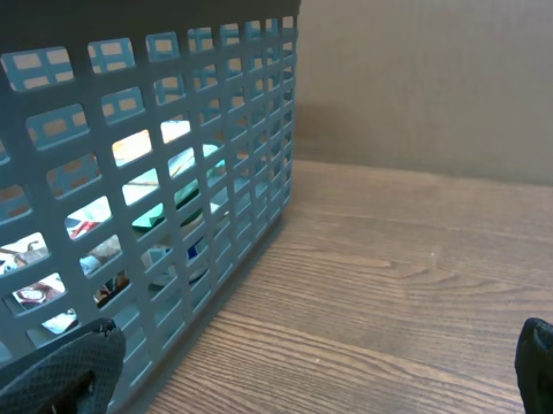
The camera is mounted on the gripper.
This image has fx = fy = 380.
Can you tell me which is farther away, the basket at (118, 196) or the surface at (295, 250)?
the surface at (295, 250)
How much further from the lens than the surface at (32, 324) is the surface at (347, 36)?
38.7 cm
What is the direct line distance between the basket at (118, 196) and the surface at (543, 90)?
54.4 cm
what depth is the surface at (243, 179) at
36.7 cm
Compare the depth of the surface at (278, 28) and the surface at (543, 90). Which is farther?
the surface at (543, 90)
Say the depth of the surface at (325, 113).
63.9 cm
